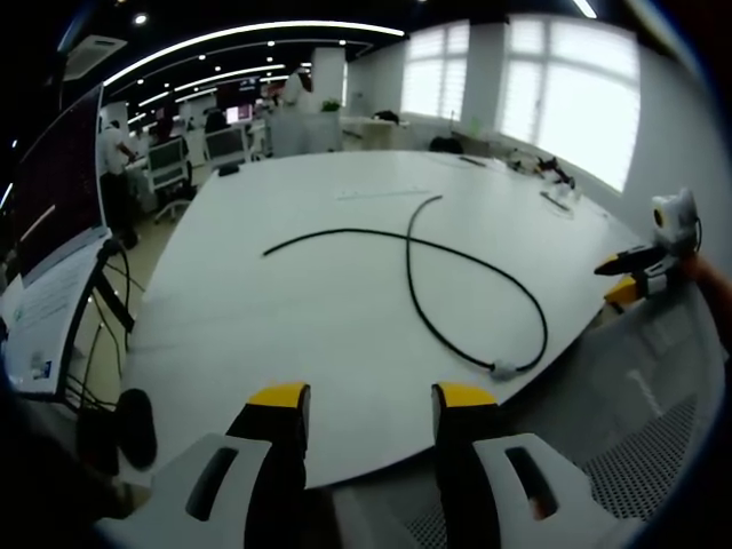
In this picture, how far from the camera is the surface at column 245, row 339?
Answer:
26.6 centimetres, roughly.
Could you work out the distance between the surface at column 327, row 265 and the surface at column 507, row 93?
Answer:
About 286.4 centimetres apart.
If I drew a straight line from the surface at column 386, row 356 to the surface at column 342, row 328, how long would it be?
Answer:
Best guess: 6.4 centimetres.
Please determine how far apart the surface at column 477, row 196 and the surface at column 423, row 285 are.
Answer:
Roughly 51.7 centimetres in a straight line.
